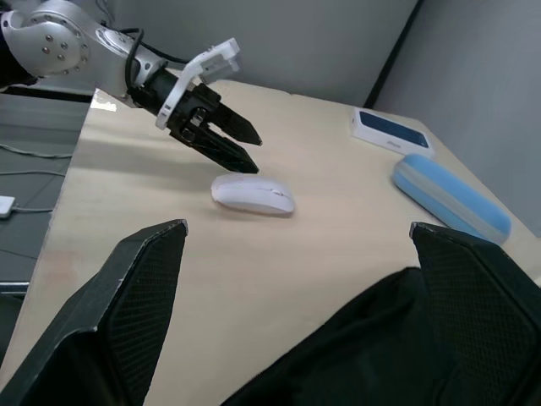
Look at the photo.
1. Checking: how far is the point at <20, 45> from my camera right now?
I'd estimate 11.6 in.
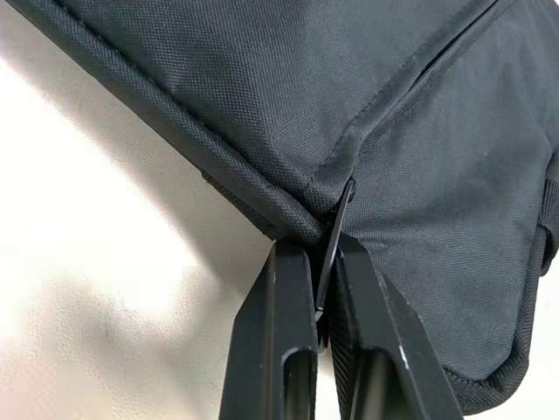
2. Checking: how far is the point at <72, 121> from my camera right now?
I'd estimate 4.0 in.
